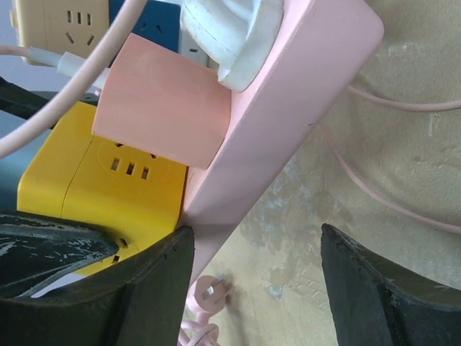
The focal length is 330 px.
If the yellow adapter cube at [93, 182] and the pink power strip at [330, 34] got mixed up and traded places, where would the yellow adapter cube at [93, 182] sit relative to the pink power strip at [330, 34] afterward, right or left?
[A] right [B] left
[A]
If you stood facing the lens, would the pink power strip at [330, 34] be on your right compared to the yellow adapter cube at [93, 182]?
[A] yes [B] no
[B]
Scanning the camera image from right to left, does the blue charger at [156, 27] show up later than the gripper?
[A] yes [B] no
[A]
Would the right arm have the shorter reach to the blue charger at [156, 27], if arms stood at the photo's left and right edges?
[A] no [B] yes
[A]
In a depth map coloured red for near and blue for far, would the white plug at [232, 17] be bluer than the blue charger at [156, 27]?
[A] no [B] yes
[A]
